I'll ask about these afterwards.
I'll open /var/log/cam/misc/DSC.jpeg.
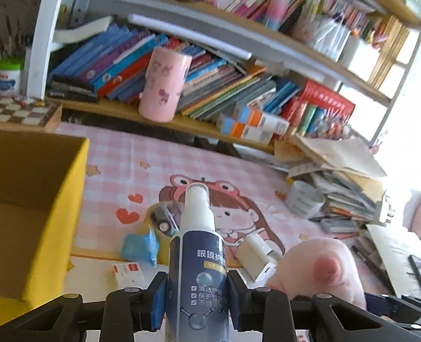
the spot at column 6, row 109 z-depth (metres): 0.43
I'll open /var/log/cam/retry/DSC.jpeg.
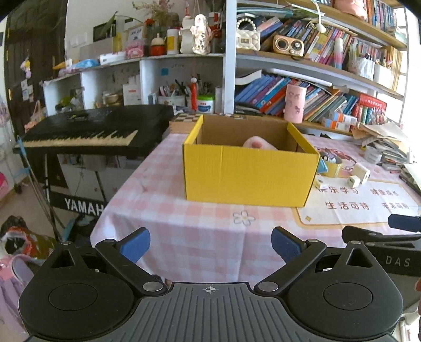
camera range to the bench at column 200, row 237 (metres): 0.33
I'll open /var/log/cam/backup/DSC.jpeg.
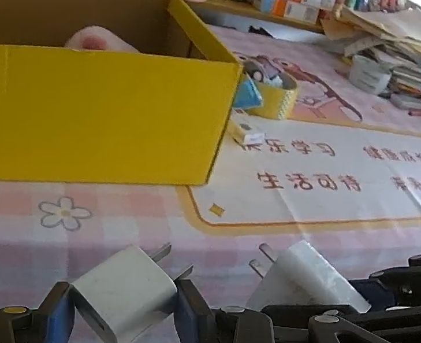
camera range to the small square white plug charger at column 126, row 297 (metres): 0.13
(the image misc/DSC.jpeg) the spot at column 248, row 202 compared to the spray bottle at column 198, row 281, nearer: spray bottle at column 198, row 281
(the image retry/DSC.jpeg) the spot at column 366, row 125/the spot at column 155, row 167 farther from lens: spot at column 366, row 125
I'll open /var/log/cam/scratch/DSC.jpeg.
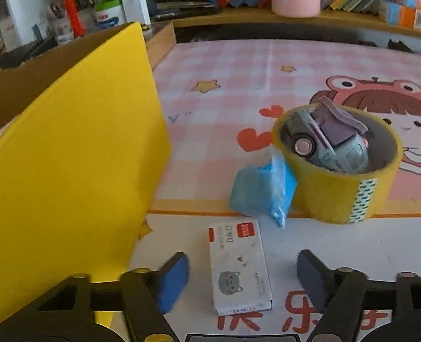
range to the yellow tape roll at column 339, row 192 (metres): 0.15
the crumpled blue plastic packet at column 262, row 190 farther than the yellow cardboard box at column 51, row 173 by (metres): 0.04
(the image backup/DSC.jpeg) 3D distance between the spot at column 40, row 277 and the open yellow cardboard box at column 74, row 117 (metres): 0.12
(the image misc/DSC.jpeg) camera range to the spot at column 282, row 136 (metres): 0.75
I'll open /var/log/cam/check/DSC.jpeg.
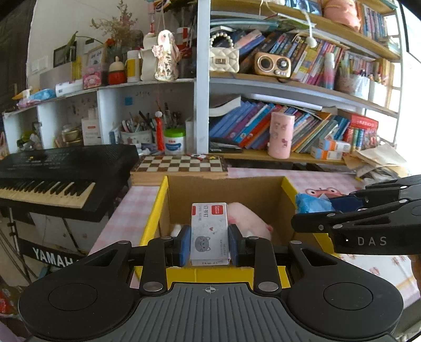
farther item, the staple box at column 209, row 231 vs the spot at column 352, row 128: spot at column 352, row 128
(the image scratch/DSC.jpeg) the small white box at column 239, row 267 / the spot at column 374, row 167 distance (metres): 0.11
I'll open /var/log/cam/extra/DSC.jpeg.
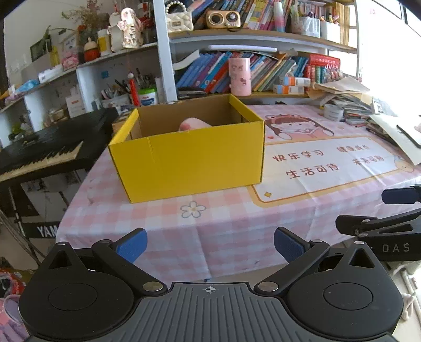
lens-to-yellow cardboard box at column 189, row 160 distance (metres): 0.29
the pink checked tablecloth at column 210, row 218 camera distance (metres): 0.29
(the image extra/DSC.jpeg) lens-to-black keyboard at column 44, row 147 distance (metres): 0.58
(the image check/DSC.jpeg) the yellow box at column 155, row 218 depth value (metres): 0.26
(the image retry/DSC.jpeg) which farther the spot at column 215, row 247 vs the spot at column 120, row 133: spot at column 120, row 133
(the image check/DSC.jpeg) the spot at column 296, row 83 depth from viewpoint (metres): 0.58
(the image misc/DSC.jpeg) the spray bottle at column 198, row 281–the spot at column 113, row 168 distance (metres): 0.39
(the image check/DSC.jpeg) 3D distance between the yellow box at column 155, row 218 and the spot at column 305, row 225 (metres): 0.19
